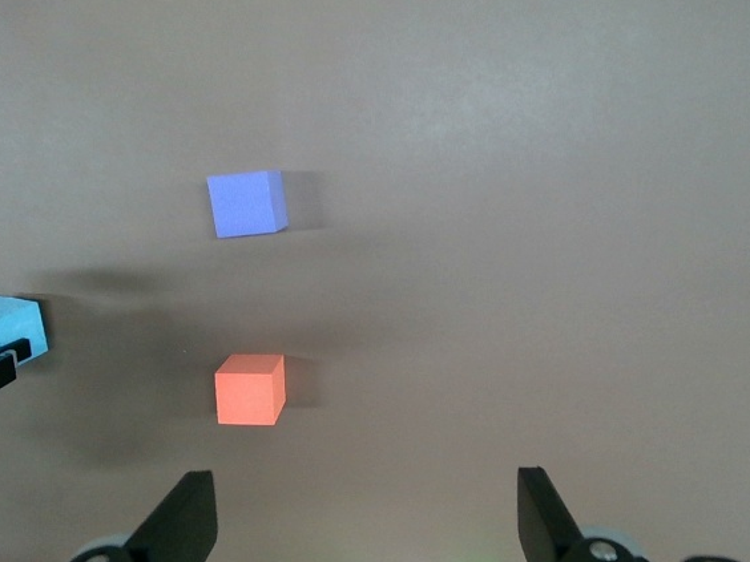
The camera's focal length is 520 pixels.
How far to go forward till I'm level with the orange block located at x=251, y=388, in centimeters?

About 38.1 centimeters.

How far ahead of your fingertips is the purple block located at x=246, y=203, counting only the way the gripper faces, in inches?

13.9 inches in the pointing direction.

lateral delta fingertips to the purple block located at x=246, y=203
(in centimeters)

Looks like 13.6 centimeters to the left.

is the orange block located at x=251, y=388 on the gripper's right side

no

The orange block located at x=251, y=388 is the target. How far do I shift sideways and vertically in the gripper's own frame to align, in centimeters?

It's 14.5 centimeters to the left and 9.0 centimeters down in the gripper's frame.

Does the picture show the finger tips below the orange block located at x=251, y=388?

Yes.

